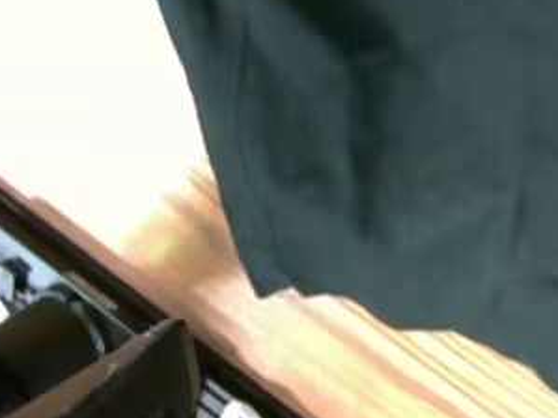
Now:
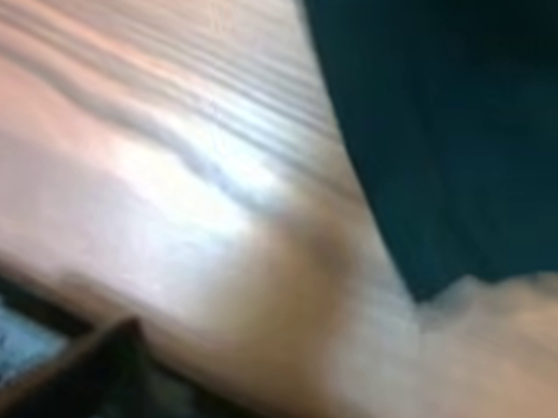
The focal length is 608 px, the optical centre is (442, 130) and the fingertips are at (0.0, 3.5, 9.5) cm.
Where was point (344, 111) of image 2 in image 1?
[214, 162]
